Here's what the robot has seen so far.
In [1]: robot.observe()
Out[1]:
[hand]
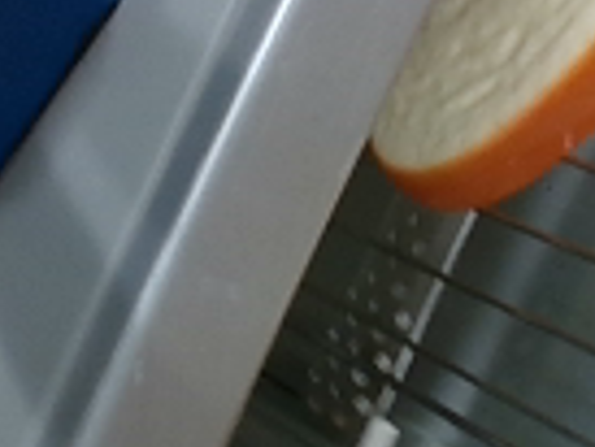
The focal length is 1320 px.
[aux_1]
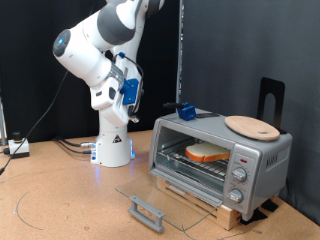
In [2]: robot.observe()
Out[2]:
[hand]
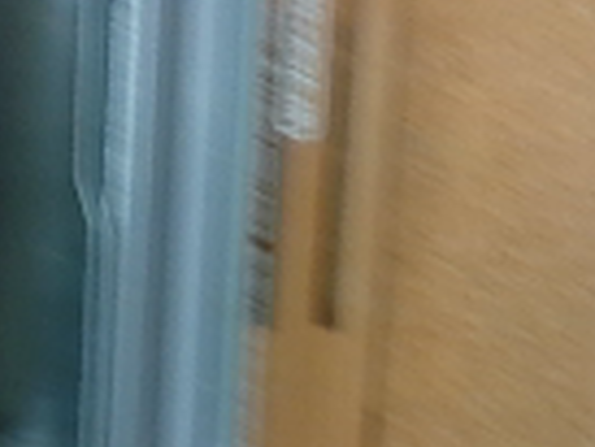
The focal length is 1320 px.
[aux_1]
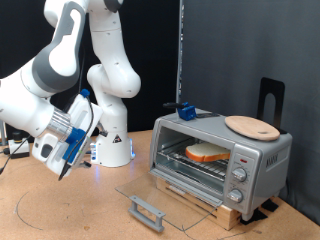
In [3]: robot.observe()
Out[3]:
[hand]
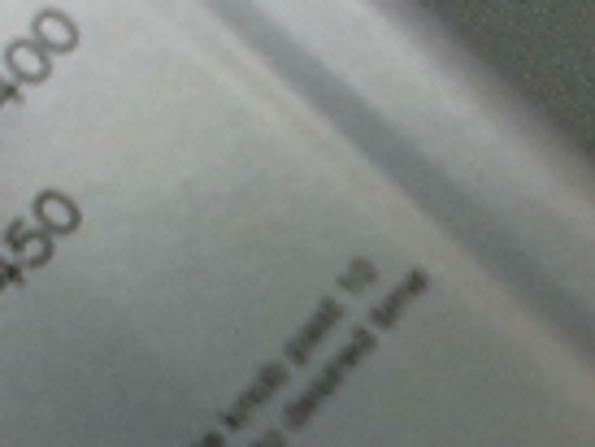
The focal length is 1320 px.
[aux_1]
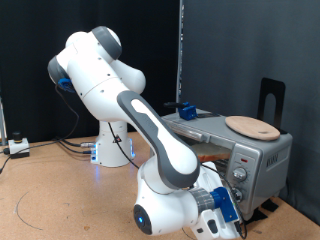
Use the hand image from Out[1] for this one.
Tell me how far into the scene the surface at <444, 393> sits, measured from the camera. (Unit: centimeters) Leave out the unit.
38.1
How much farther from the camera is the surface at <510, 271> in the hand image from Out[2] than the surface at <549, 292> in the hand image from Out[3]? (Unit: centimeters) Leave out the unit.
28.6
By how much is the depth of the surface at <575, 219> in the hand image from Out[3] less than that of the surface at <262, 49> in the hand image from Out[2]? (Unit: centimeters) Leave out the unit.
28.0
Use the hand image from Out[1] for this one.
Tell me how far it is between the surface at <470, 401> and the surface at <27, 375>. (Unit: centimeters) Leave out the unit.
18.4
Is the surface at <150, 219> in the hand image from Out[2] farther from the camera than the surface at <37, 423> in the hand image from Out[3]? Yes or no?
Yes.
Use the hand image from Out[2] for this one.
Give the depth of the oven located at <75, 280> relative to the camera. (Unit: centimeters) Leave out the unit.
39.3
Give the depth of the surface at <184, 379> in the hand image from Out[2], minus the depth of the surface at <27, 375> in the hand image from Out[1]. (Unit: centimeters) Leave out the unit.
13.3
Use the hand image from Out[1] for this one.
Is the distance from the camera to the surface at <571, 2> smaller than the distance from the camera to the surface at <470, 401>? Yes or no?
Yes.
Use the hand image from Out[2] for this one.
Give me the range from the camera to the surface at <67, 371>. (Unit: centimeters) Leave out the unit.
39.5
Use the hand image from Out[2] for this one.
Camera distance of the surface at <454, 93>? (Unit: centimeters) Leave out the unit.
38.4
